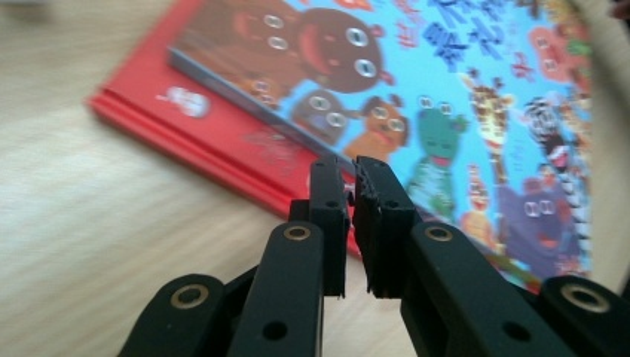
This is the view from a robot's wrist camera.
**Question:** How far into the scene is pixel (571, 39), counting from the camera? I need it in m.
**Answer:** About 0.265 m

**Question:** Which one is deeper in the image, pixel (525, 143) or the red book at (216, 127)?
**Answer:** Pixel (525, 143)

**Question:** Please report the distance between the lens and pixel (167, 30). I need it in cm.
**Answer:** About 12.2 cm

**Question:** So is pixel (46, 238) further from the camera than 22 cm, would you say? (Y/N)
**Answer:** N

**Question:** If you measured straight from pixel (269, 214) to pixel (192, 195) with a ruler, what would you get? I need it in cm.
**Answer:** About 3.2 cm

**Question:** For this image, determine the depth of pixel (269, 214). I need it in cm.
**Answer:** About 13.6 cm

